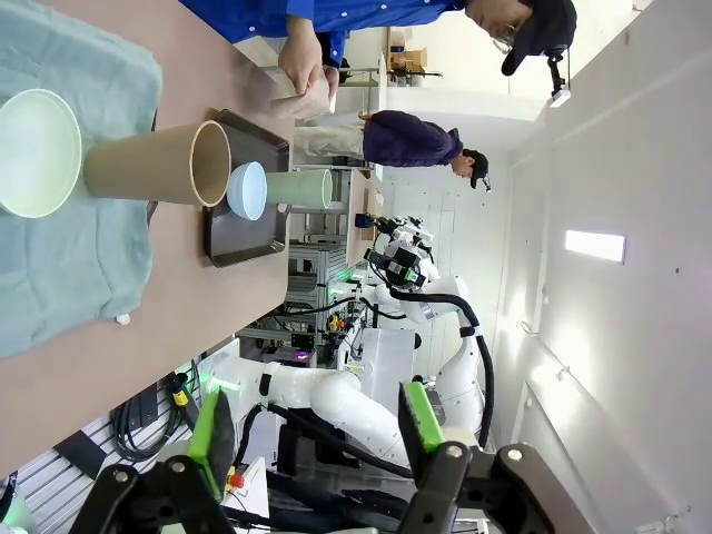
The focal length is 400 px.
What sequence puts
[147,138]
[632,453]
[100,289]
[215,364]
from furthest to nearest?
[632,453] > [215,364] > [100,289] > [147,138]

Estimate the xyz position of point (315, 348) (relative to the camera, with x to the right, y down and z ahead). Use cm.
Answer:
(-21.5, 49.3, 267.5)

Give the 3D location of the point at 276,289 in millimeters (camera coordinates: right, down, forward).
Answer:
(-195, 40, 1099)

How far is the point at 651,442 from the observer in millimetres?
1590

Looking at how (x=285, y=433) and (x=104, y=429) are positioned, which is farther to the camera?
(x=285, y=433)

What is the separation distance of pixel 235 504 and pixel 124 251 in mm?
868

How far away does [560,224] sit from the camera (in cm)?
353.0

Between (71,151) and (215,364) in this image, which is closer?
(71,151)

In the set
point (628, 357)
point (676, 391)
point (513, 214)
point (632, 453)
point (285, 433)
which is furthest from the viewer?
point (513, 214)

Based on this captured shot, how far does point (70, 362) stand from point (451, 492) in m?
0.463

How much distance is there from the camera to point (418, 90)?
4.569 meters

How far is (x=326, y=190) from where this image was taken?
910 millimetres

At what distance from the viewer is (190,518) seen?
78 millimetres

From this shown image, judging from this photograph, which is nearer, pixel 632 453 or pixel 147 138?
pixel 147 138

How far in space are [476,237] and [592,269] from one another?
2732 millimetres

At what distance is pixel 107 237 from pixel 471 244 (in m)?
5.460

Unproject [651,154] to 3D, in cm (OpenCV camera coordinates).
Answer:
(187.3, -74.7, 191.1)

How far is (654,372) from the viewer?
1727 mm

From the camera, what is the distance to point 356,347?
2884 mm

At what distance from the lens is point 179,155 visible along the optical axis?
34.4cm

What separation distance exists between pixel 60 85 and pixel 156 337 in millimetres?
386

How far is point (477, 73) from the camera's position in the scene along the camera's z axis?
4512 mm

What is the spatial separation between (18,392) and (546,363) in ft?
12.891
